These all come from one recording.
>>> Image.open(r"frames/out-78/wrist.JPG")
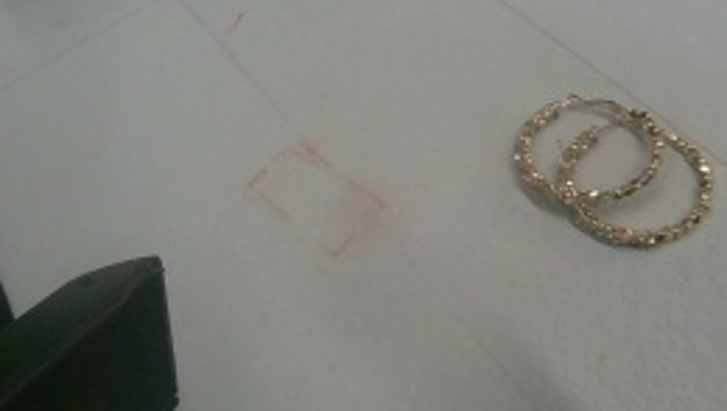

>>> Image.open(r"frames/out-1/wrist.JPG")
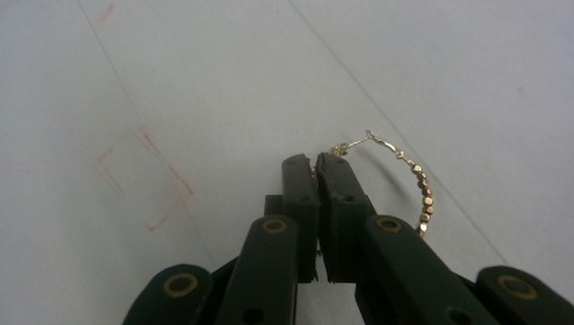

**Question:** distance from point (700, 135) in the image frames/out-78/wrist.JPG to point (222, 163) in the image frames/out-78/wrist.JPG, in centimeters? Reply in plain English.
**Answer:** That's roughly 16 centimeters.

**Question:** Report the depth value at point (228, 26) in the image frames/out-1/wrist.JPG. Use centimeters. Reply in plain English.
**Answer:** That's 15 centimeters.

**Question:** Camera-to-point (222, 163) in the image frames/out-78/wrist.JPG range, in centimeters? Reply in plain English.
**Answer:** I'd say 22 centimeters.

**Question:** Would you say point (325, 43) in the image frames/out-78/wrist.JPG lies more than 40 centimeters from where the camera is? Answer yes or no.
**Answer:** No

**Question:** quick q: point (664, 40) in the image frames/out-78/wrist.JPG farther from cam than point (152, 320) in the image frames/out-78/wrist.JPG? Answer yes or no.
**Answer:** Yes

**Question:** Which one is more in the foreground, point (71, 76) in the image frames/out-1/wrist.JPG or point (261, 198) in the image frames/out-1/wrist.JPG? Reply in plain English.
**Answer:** I'd say point (261, 198) in the image frames/out-1/wrist.JPG.

